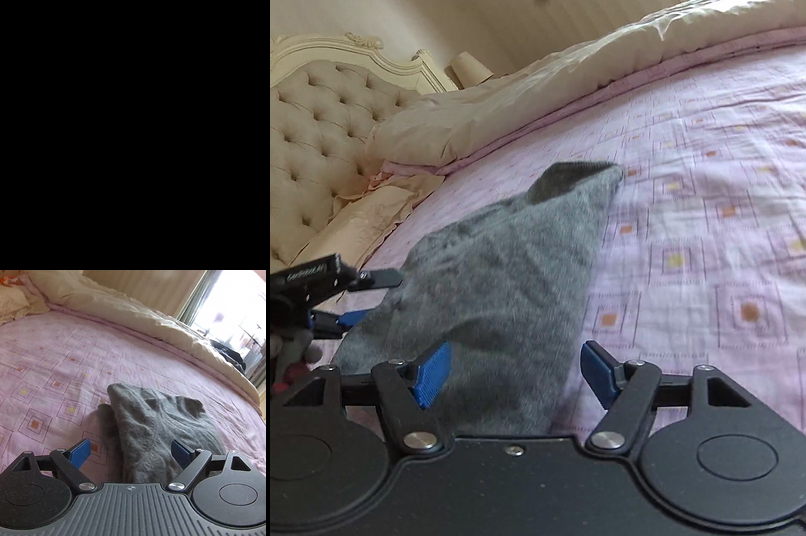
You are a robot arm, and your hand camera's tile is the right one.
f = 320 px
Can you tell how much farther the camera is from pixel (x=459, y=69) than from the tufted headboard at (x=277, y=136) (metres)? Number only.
0.824
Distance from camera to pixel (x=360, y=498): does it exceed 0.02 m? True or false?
True
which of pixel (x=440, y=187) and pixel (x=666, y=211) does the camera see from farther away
pixel (x=440, y=187)
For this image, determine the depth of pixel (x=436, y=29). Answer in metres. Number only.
1.534
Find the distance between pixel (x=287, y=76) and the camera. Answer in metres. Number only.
0.778
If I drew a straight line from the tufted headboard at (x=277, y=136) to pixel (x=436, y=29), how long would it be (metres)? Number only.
1.336
